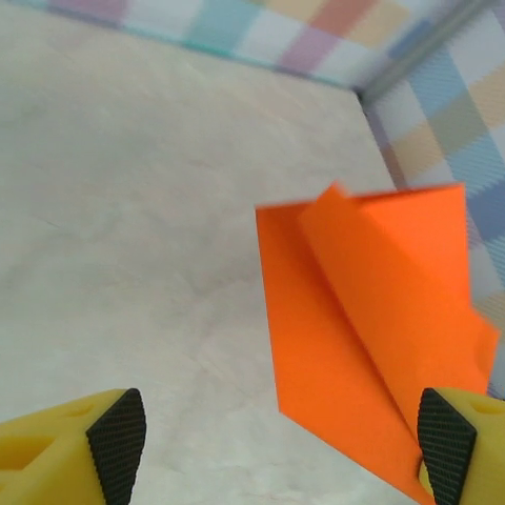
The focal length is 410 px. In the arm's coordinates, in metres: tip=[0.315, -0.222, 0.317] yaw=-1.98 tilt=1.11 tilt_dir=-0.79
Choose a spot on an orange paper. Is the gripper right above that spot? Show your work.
Orange paper: at (375, 323)
Going straight down, the gripper lands at: (30, 467)
Error right in the picture ~ 0.069 m
Error up in the picture ~ 0.043 m
Picture right, in the arm's axes = (cos(yaw), sin(yaw)) = (cos(-1.98), sin(-1.98)) = (-0.398, -0.917)
Picture up, in the arm's axes = (-sin(yaw), cos(yaw)) = (0.917, -0.398)
Move = error right * picture right + error up * picture up = 0.069 * (-0.398, -0.917) + 0.043 * (0.917, -0.398) = (0.012, -0.080) m
Target = tip + move = (0.315, -0.222) + (0.012, -0.080) = (0.327, -0.302) m
Length of the move = sqrt(0.012**2 + (-0.080)**2) = 0.081 m
Lined up (within 0.02 m)? 0.081 >= 0.02, so no
